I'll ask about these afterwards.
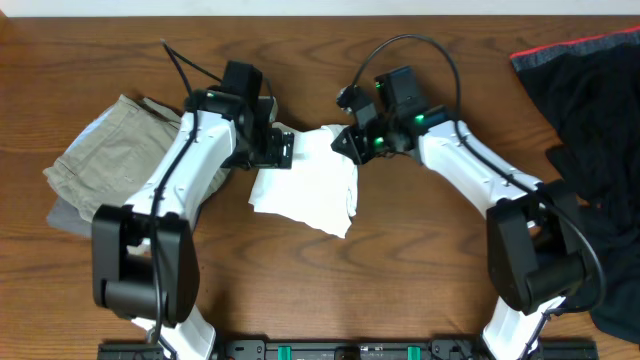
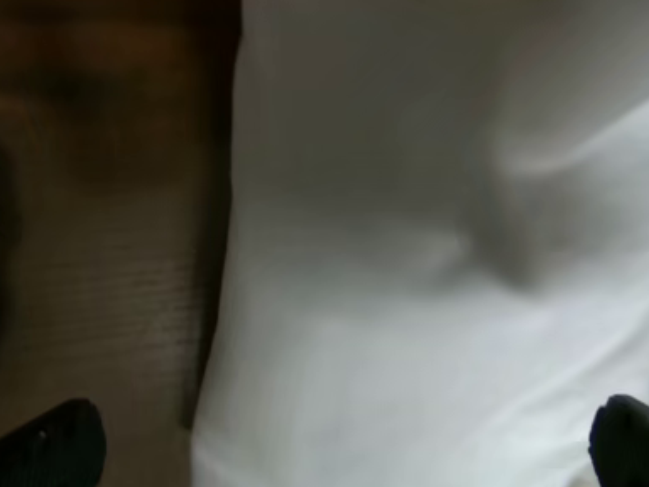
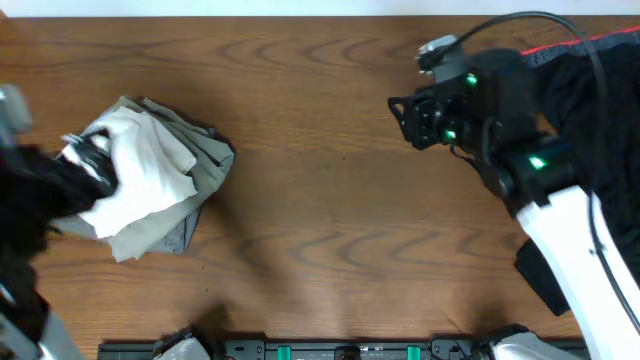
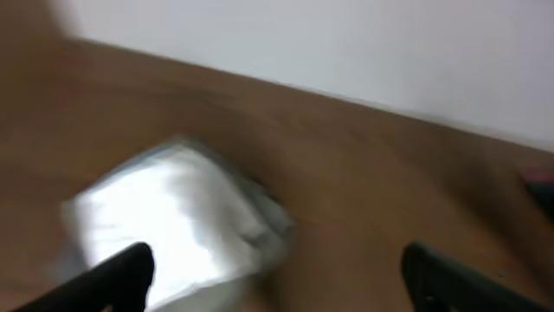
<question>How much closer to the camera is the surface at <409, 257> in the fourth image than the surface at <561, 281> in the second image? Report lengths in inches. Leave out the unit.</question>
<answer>3.1</answer>
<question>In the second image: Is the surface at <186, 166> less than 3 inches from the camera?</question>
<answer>No.</answer>
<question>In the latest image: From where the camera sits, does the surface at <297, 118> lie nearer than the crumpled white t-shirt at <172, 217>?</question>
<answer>No.</answer>
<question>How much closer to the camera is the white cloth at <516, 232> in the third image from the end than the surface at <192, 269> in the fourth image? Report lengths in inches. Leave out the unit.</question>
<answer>9.1</answer>
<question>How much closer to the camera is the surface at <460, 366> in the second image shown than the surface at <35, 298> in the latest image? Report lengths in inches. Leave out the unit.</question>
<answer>9.7</answer>
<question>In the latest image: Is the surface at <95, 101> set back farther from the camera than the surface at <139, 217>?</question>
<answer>Yes.</answer>
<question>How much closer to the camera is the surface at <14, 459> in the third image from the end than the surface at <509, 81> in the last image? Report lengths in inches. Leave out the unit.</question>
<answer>22.9</answer>
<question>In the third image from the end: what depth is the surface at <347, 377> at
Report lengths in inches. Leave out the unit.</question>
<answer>6.6</answer>
